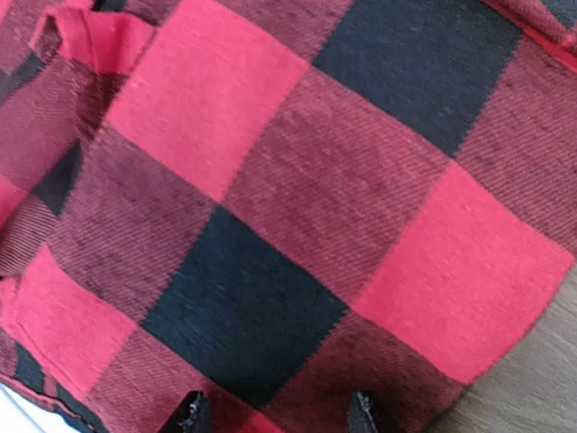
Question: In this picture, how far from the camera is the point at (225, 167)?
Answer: 8.8 cm.

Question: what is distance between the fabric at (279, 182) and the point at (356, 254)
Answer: 2.3 cm.

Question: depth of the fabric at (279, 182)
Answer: 8.7 cm.

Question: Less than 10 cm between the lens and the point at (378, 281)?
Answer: Yep.

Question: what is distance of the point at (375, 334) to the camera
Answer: 8.5 cm.

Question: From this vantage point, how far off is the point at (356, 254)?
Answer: 8.4 cm.

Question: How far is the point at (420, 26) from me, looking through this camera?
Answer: 7.9 cm.

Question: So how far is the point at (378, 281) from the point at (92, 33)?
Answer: 9.2 cm.

